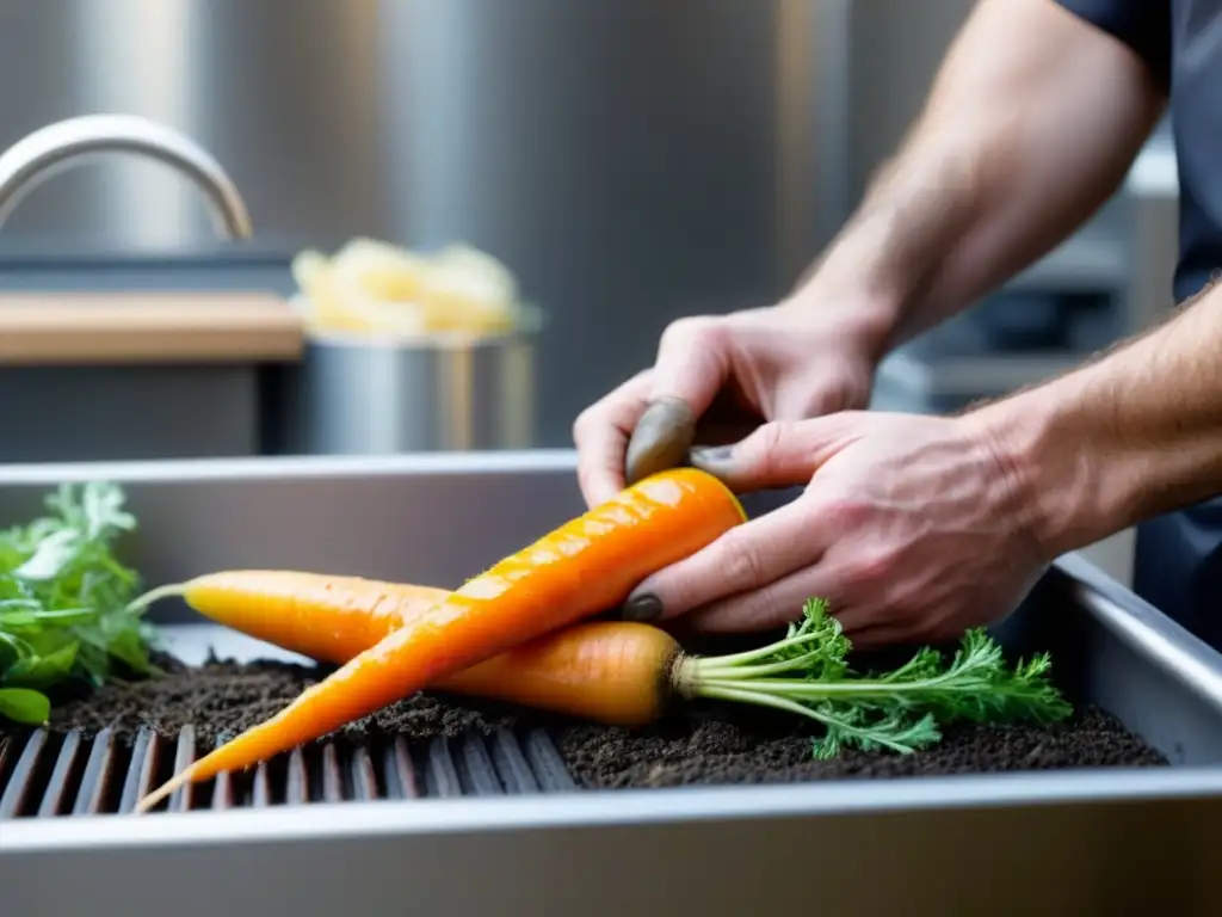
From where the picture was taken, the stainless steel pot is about 180.4 cm away.
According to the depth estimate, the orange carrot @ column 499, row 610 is 90.1 cm from the camera.
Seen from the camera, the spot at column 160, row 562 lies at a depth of 107.0 cm.
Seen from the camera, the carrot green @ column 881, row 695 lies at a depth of 86.1 cm.
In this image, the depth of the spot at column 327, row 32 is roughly 224.6 cm.
